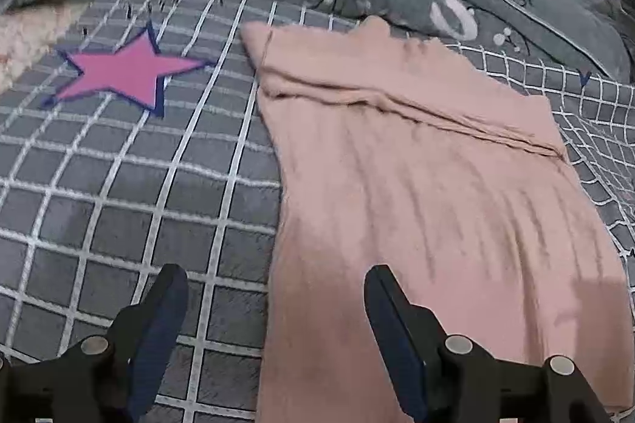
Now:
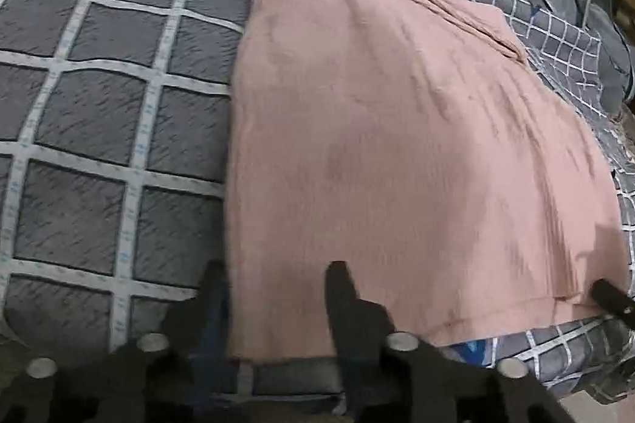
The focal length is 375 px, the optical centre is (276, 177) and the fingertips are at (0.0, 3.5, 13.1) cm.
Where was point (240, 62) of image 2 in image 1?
[267, 265]
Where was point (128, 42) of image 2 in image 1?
[190, 252]
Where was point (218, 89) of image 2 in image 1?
[252, 286]
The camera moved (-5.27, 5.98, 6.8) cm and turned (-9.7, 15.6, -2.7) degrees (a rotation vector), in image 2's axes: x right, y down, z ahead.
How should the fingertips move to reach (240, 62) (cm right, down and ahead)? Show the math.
Same point in image 1: (267, 265)
Lens distortion: small
Without the rotation = (267, 265) rotated by (9.7, -15.6, 2.7) degrees = (160, 199)
Parallax in y = 199 - 62 = 137 px
Pixels from centre = 199 - 177 = 22 px
Depth = (focal length * move down - pixels from centre * move ahead) / parallax = (375 * 5.98 - 22 * 6.8) / 137 = (2242.5 - 149.6) / 137 = 2092.9 / 137 = 15.3 cm
Right of the camera = (x - centre x) * depth / focal length = (240 - 276) * 15.3 / 375 = -1.5 cm
Down from the camera = (y - centre y) * depth / focal length = (62 - 177) * 15.3 / 375 = -4.7 cm
From the fingertips = (right, down, depth) - fingertips = (-1.5, -4.7, 15.3) - (0.0, 3.5, 13.1) = (-1.5, -8.2, 2.2) cm
Between the fingers? no
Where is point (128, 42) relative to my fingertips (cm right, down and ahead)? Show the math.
Same point in image 1: (190, 252)
Lens distortion: too large to triangulate
Estimated depth ~ 13.6 cm
Right of the camera ~ -6.0 cm
Down from the camera ~ -5.4 cm
From the fingertips = (right, down, depth) - fingertips = (-6.0, -5.4, 13.6) - (0.0, 3.5, 13.1) = (-6.0, -8.9, 0.5) cm
Between the fingers? no
